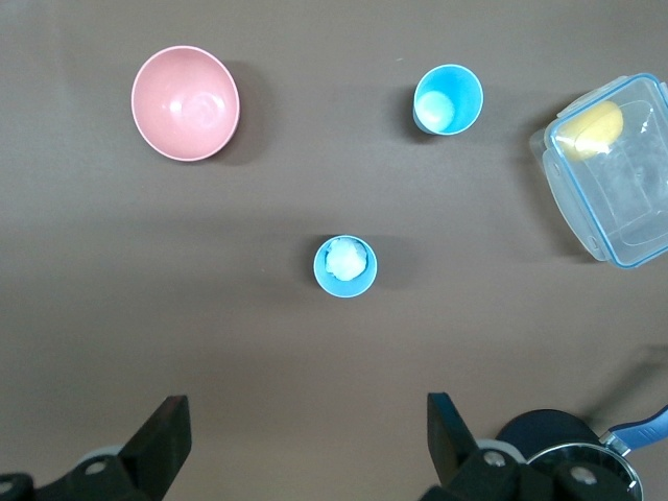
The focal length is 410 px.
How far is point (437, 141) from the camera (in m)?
0.534
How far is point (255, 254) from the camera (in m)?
0.572
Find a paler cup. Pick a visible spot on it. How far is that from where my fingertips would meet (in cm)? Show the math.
Where the fingertips would meet: at (309, 399), depth ≈ 16.4 cm
Paler cup: at (344, 266), depth ≈ 55.4 cm
Ahead = object depth − fingertip depth = 55.4 − 16.4 = 39.0 cm
Right of the fingertips ≈ 2.3 cm
Down from the fingertips ≈ -4.0 cm
Total distance = √(ahead² + right² + down²) = √(39.0² + 2.3² + (-4.0)²) = 39.3 cm
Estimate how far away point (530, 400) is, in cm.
59.1
